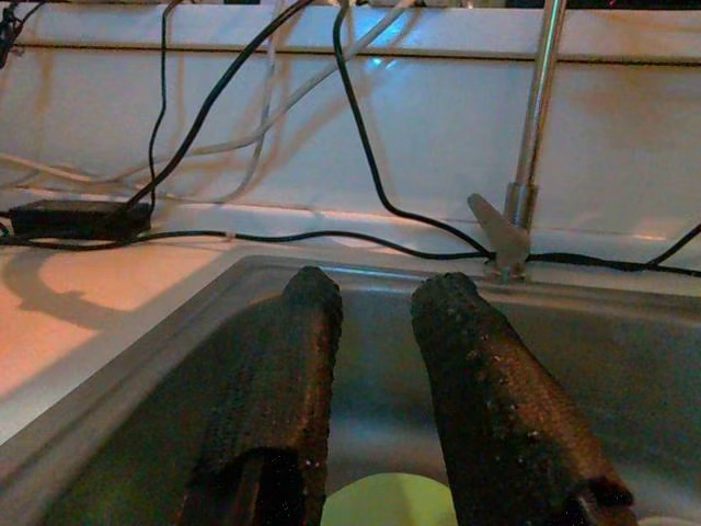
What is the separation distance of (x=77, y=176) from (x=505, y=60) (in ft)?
1.496

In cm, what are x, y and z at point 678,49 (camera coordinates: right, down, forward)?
(26.5, -16.6, 34.6)

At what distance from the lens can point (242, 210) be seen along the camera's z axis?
18.36 inches

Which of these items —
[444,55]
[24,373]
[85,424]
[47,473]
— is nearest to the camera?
[47,473]

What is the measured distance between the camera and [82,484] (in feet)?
0.595

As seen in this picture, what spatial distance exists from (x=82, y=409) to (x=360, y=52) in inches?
13.62

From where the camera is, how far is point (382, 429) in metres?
0.392

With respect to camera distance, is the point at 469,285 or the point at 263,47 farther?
the point at 263,47

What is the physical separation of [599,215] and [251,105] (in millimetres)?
352

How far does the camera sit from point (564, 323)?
1.151 feet

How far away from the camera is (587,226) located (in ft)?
1.376

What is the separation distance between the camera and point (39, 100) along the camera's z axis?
0.467 meters

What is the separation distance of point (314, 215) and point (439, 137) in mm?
146

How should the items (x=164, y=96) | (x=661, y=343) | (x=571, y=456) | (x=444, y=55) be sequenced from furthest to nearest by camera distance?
(x=164, y=96)
(x=444, y=55)
(x=661, y=343)
(x=571, y=456)

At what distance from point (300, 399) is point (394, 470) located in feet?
1.138

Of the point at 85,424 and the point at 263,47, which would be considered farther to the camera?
the point at 263,47

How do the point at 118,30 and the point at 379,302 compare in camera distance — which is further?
the point at 118,30

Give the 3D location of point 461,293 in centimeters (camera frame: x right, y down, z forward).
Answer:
(2.3, 0.7, 8.8)

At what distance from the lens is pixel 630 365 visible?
344 mm

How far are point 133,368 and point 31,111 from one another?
0.389 meters

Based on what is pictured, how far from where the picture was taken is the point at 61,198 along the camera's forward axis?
1.628 feet

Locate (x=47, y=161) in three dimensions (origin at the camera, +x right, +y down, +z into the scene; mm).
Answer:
(-337, -108, 490)

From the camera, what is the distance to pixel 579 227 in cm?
42.1
